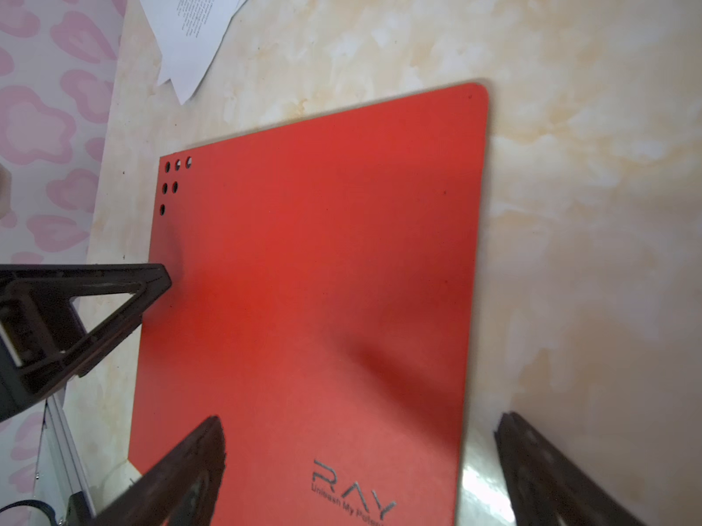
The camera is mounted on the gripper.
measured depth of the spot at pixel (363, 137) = 131 mm
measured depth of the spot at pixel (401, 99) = 123 mm
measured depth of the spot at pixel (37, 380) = 144 mm
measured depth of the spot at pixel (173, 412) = 208 mm
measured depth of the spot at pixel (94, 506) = 333 mm
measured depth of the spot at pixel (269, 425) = 153 mm
